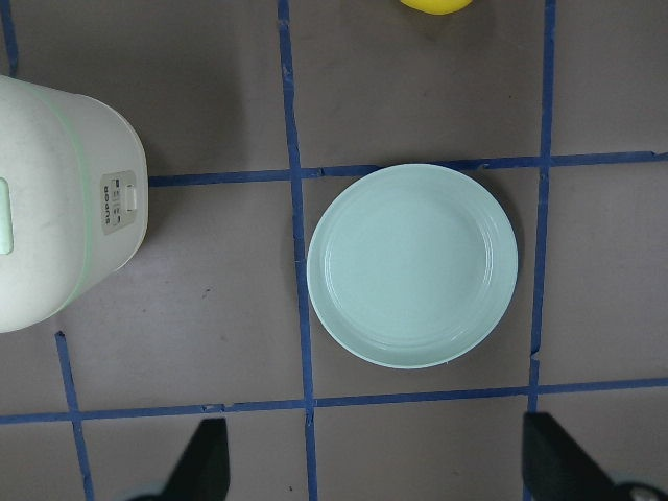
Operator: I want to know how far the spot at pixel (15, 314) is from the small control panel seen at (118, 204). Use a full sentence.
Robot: The vector from the spot at pixel (15, 314) to the small control panel seen at (118, 204) has a length of 0.105 meters.
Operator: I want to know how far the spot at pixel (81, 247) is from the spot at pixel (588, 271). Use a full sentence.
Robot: The vector from the spot at pixel (81, 247) to the spot at pixel (588, 271) has a length of 0.458 meters.
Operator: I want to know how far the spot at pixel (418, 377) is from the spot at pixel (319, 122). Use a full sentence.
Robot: The vector from the spot at pixel (418, 377) to the spot at pixel (319, 122) has a length of 0.281 meters.
